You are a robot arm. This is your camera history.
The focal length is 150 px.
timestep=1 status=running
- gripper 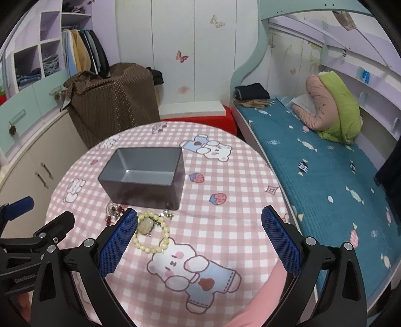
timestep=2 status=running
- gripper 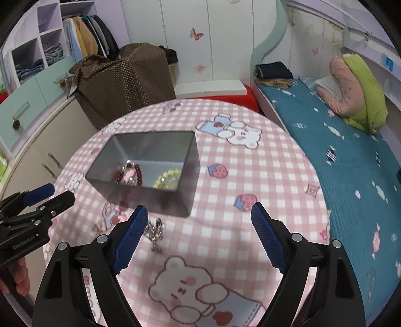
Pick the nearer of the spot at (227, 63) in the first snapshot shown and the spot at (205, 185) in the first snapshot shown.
The spot at (205, 185) in the first snapshot shown sits closer.

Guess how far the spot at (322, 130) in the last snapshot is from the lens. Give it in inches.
Somewhere near 27.2 inches.

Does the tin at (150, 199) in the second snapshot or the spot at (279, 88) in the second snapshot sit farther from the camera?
Probably the spot at (279, 88) in the second snapshot.

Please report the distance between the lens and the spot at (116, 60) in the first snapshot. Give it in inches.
Looks like 43.5 inches.

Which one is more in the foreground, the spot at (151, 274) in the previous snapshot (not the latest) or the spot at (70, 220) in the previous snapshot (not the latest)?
It looks like the spot at (70, 220) in the previous snapshot (not the latest) is nearer.

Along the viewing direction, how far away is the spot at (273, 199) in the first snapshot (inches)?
The depth is 10.6 inches.

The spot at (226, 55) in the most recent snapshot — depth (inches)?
Depth: 45.5 inches.

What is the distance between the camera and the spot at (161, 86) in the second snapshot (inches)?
36.8 inches.

